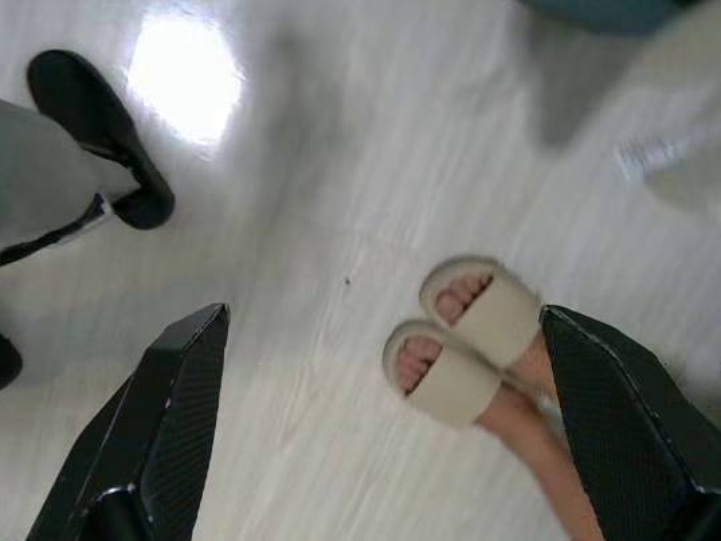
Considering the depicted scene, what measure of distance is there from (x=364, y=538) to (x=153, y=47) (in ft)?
2.13

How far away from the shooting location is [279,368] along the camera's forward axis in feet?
2.10

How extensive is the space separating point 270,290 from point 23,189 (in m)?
0.37

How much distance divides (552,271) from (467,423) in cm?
20.6

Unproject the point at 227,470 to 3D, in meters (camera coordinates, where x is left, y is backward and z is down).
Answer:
(0.163, -0.662, 0.244)

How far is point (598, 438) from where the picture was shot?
0.297 feet

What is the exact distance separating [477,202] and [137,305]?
0.40 m

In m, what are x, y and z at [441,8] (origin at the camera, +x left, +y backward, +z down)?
(-0.081, -0.542, -0.265)

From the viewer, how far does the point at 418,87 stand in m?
0.57

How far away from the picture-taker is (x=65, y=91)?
47.9 centimetres

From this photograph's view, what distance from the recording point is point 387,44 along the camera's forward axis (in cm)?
55.0

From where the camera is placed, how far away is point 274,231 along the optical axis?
588mm

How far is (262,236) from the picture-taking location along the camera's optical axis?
588mm

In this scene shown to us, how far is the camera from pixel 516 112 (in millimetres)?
592

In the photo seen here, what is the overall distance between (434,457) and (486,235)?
29.8cm

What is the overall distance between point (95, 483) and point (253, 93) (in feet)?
1.72

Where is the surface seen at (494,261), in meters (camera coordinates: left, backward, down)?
(-0.158, -0.648, -0.011)

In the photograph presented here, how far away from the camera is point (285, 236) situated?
59.2cm
